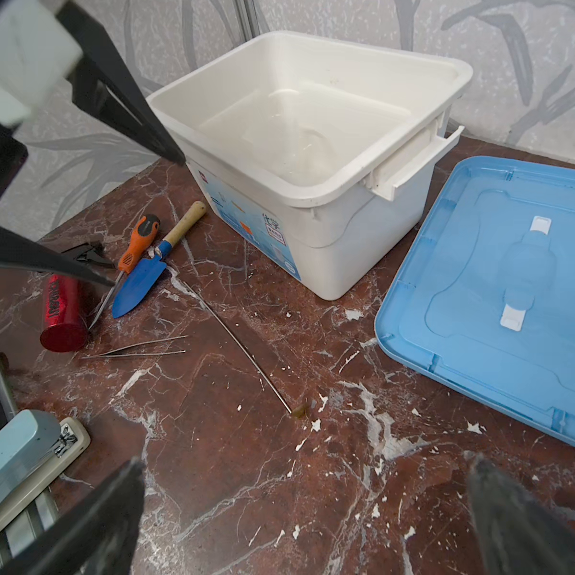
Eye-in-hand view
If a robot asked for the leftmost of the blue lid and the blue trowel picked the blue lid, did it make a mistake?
yes
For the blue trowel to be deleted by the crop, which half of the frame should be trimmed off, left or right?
left
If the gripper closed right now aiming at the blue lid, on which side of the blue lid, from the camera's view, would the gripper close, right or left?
left
